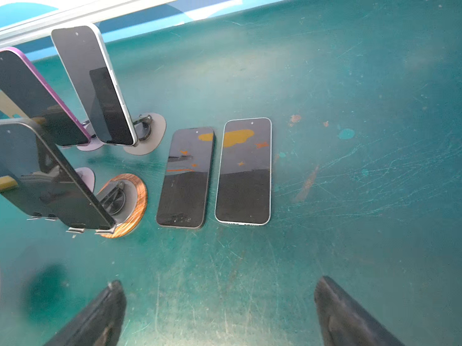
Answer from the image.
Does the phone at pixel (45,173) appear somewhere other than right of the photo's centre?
Yes
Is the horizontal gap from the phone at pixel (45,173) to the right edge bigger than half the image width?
Yes
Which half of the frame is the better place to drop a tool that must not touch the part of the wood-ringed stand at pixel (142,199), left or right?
Right
